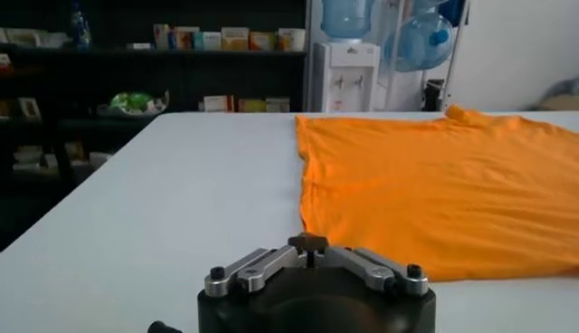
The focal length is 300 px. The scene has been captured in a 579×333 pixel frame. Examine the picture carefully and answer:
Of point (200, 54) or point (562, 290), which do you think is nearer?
point (562, 290)

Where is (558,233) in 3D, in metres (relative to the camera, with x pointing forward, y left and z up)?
(0.296, -0.269, -0.065)

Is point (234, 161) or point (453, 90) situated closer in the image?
point (234, 161)

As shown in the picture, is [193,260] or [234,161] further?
[234,161]

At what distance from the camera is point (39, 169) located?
1.844 meters

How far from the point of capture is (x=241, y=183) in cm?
38.8

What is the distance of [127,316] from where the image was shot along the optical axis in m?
0.212

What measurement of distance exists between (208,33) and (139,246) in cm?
163.9

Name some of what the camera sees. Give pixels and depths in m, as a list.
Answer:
- shirt (434, 191): 0.372 m

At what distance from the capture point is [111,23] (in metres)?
1.654

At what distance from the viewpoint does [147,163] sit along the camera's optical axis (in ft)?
1.434

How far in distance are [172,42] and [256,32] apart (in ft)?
1.580

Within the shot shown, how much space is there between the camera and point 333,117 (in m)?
0.655

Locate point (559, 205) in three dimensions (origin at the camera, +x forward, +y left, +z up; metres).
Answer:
(0.344, -0.313, -0.043)

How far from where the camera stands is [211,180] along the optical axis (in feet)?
1.293

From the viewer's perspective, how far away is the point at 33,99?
5.656ft

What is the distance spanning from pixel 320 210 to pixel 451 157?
0.263 metres

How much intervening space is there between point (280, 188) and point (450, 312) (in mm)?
222
